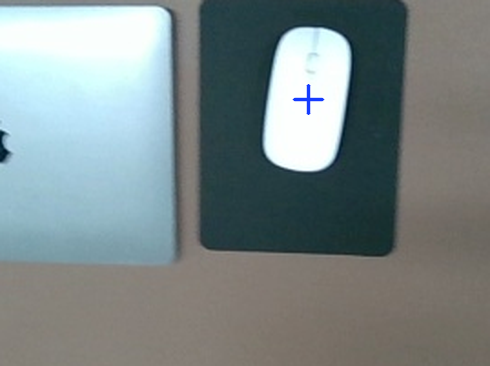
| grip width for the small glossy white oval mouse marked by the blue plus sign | 2.4 inches. |
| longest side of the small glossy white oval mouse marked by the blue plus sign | 4.4 inches. |
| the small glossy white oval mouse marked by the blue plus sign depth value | 21.6 inches. |
